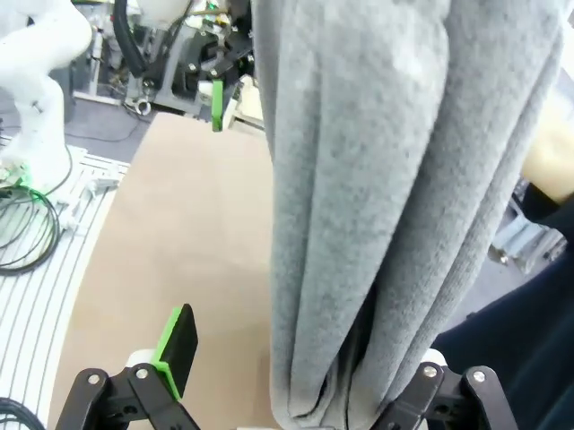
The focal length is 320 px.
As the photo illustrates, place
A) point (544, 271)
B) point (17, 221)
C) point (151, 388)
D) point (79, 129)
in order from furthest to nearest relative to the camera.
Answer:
point (79, 129) > point (17, 221) > point (544, 271) > point (151, 388)

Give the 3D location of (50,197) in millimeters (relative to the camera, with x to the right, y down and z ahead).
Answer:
(-548, -61, 612)

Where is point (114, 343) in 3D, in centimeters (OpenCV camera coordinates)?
(-23.6, 16.4, 38.0)

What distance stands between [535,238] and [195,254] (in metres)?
3.496

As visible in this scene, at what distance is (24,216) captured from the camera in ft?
1.833

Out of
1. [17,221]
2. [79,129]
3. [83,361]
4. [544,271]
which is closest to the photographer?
[83,361]

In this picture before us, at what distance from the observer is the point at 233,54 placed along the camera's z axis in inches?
9.34

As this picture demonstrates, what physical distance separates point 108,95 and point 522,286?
269.0 centimetres

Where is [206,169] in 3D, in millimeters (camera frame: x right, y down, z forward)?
(-178, -119, 698)

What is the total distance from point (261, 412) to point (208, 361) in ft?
0.341

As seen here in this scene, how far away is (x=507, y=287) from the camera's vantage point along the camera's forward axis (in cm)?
258.6

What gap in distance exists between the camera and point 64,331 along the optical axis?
1.520ft

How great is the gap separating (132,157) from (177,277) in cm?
163.7

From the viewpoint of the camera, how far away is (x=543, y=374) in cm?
34.8

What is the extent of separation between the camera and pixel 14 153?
1.800 ft

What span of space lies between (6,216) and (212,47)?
0.652 metres

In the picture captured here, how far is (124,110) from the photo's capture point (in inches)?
84.17

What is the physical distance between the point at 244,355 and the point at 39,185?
0.603m

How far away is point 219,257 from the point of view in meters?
0.555

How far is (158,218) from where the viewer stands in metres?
0.555

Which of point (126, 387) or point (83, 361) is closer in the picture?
point (126, 387)

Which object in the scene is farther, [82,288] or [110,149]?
[110,149]

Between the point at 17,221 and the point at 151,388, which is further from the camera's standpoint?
the point at 17,221
